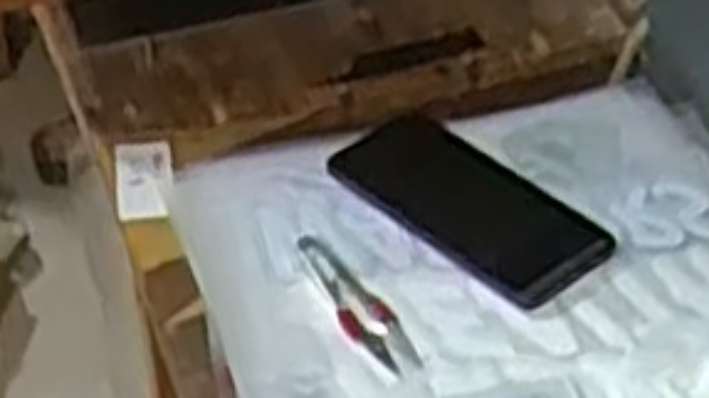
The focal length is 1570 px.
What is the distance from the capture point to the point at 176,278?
858 mm

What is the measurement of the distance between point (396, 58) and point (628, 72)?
0.14 metres

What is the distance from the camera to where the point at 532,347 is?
31.63 inches

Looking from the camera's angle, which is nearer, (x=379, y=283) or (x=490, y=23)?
(x=379, y=283)

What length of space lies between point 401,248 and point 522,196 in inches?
3.32

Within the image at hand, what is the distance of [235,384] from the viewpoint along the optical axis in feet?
2.59

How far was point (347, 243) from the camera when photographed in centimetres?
86.0

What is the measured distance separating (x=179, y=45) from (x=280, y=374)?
28.7 cm

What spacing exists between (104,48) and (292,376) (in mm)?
299

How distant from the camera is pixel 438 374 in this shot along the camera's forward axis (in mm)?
792

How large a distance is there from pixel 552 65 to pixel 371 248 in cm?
20.8

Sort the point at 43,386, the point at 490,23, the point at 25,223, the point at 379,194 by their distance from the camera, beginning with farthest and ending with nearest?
1. the point at 25,223
2. the point at 43,386
3. the point at 490,23
4. the point at 379,194

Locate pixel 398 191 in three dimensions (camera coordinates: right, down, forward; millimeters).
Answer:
(25, -4, 904)

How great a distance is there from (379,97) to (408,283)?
16.6 cm

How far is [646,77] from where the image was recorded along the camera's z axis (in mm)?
968

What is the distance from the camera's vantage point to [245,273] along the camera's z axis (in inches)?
33.23

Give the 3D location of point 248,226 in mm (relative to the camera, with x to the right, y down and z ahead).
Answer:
(-59, 15, 868)

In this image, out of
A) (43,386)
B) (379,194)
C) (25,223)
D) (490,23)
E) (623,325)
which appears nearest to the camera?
(623,325)

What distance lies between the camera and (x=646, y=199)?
888mm

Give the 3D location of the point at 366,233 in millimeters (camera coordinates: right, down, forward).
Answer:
(7, 19, 867)

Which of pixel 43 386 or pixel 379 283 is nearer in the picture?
pixel 379 283

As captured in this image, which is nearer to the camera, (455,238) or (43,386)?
(455,238)

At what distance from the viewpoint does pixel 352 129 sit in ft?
3.12
